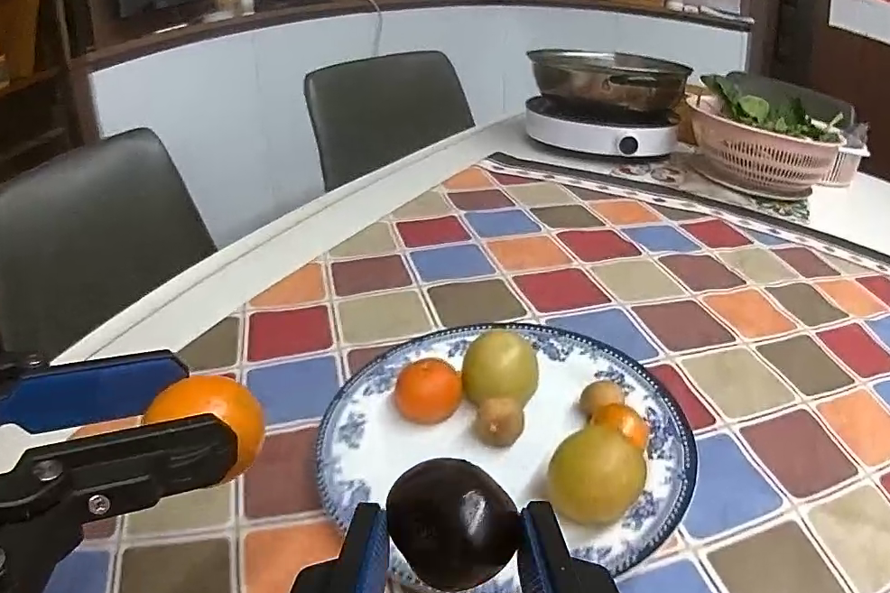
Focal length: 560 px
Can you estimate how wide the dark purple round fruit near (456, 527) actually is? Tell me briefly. 2.6 centimeters or so.
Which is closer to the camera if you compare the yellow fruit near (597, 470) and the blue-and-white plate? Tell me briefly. Should be the yellow fruit.
